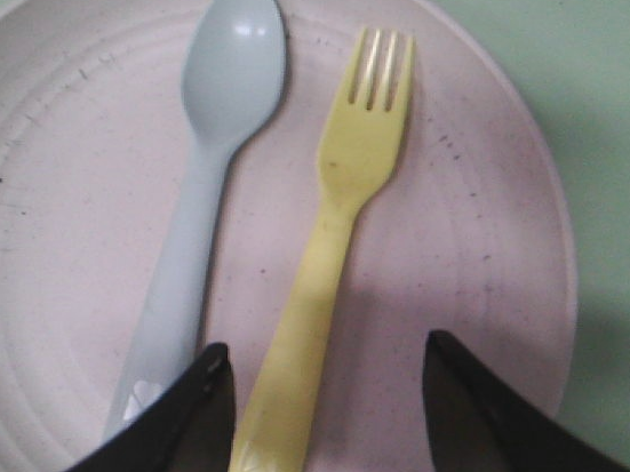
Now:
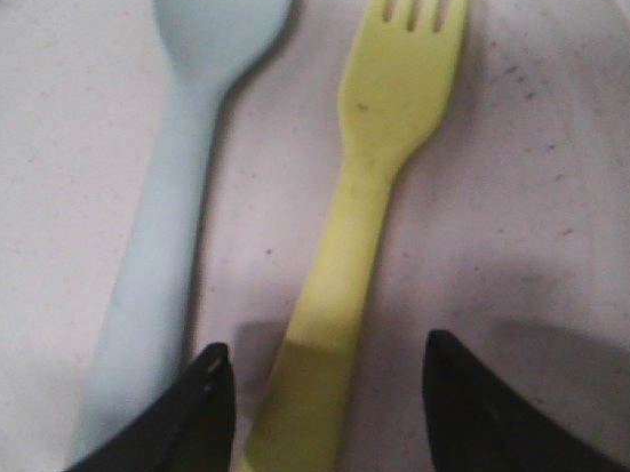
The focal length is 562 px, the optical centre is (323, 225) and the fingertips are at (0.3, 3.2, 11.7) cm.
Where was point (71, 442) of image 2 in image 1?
[108, 416]
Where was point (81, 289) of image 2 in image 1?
[121, 299]
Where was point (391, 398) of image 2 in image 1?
[355, 383]
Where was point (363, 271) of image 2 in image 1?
[332, 286]
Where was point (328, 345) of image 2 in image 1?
[306, 340]
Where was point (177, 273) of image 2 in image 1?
[194, 286]
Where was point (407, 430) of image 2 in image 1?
[368, 409]
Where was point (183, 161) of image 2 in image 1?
[200, 204]
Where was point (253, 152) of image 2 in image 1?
[252, 196]
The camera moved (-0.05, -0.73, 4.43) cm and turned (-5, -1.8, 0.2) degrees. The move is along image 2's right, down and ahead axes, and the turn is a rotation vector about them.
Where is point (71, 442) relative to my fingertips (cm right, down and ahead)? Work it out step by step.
Same point in image 1: (108, 416)
Lens distortion: small
Without the rotation = (108, 416) rotated by (5, 1.8, -0.2) degrees = (134, 362)
Parallax in y = 362 − 442 = -80 px
Pixels from centre = 362 − 225 = 137 px
Depth = (focal length × move down − pixels from centre × move ahead) / parallax = (562 × (-0.73) − 137 × 4.43) / (-80) = (-410.26 − 606.91) / (-80) = -1017.17 / (-80) = 12.7 cm
Right of the camera = (x − centre x) × depth / focal length = (71 − 323) × 12.7 / 562 = -5.7 cm
Down from the camera = (y − centre y) × depth / focal length = (442 − 225) × 12.7 / 562 = 4.9 cm
Offset = (right, down, depth) − fingertips = (-5.7, 4.9, 12.7) − (0.3, 3.2, 11.7) = (-6.0, 1.7, 1.0) cm
Between the fingers? no
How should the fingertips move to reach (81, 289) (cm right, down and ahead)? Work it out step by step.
Same point in image 1: (121, 299)
Lens distortion: small
Without the rotation = (121, 299) rotated by (5, 1.8, -0.2) degrees = (142, 250)
Parallax in x = 142 − 81 = 61 px
Pixels from centre = 142 − 323 = -181 px
Depth = (focal length × move right − pixels from centre × move ahead) / parallax = (562 × (-0.05) − (-181) × 4.43) / 61 = (-28.1 − (-801.83)) / 61 = 773.73 / 61 = 12.7 cm
Right of the camera = (x − centre x) × depth / focal length = (81 − 323) × 12.7 / 562 = -5.5 cm
Down from the camera = (y − centre y) × depth / focal length = (289 − 225) × 12.7 / 562 = 1.4 cm
Offset = (right, down, depth) − fingertips = (-5.5, 1.4, 12.7) − (0.3, 3.2, 11.7) = (-5.8, -1.8, 1.0) cm
Between the fingers? no
